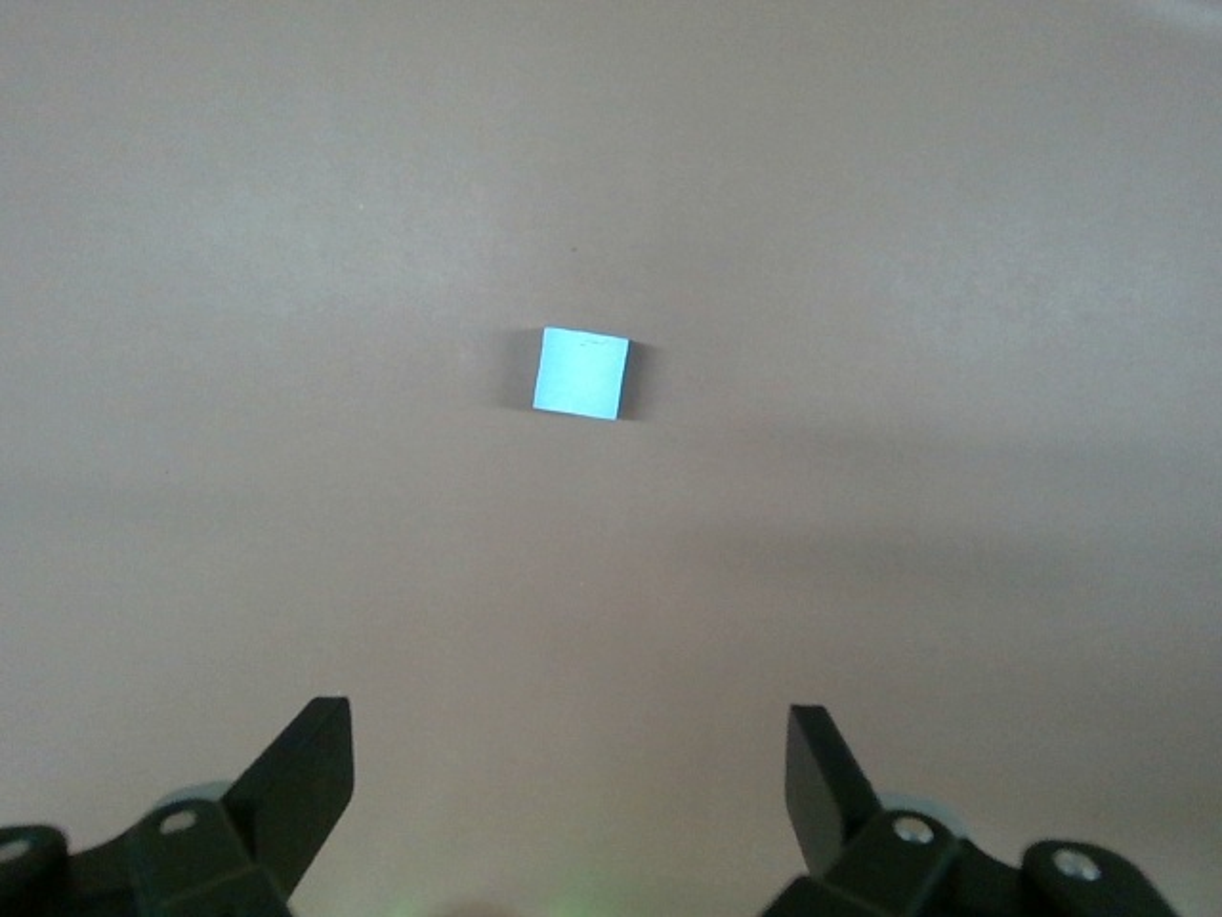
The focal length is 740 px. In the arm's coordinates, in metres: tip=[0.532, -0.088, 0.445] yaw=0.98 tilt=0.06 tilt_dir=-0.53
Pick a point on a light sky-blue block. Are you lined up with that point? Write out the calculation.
Light sky-blue block: at (583, 363)
Spot straight below the gripper: (602, 463)
Error right in the picture: about -0.011 m
Error up in the picture: about 0.082 m
Picture right, in the arm's axes = (cos(yaw), sin(yaw)) = (cos(0.98), sin(0.98)) = (0.557, 0.830)
Picture up, in the arm's axes = (-sin(yaw), cos(yaw)) = (-0.830, 0.557)
Move = error right * picture right + error up * picture up = -0.011 * (0.557, 0.830) + 0.082 * (-0.830, 0.557) = (-0.074, 0.037) m
Target = tip + move = (0.532, -0.088) + (-0.074, 0.037) = (0.458, -0.051) m
Distance to move = sqrt((-0.074)^2 + 0.037^2) = 0.083 m
Lined up (within 0.02 m)? 0.083 >= 0.02, so no
